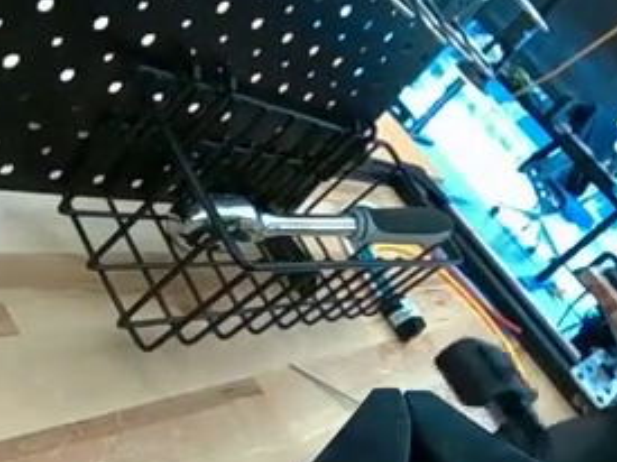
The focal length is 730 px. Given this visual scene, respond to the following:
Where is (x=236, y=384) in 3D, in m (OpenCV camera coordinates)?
(-0.040, 0.087, 0.405)

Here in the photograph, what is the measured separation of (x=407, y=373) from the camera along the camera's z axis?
562 mm

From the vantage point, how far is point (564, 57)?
4.12 m

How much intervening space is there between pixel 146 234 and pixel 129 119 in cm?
10.0

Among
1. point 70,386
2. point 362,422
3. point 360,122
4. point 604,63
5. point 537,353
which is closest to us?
point 362,422

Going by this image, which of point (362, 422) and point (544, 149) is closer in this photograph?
point (362, 422)

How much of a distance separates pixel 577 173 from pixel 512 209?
1.325 feet

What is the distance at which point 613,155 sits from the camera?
3974 millimetres

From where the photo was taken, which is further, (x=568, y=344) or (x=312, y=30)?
(x=568, y=344)

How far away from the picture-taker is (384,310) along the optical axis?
1.993 ft

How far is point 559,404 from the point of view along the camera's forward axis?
772 millimetres

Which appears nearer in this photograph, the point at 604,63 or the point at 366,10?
the point at 366,10

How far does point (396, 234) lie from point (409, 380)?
0.472 feet

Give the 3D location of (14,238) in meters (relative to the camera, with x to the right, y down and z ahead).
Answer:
(-0.147, 0.005, 0.369)

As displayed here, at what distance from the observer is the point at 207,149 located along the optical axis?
16.26 inches

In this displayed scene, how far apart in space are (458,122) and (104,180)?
4.15 metres

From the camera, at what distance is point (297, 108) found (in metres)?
0.44

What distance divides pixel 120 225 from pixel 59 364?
0.10 meters

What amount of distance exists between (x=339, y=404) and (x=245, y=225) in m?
0.14

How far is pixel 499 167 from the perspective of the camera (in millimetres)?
4239

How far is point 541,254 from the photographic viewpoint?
4.10 metres

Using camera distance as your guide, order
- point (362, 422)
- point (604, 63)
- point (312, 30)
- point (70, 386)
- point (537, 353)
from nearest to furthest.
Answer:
1. point (362, 422)
2. point (70, 386)
3. point (312, 30)
4. point (537, 353)
5. point (604, 63)

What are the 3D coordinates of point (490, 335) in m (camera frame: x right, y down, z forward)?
(0.198, 0.114, 0.780)
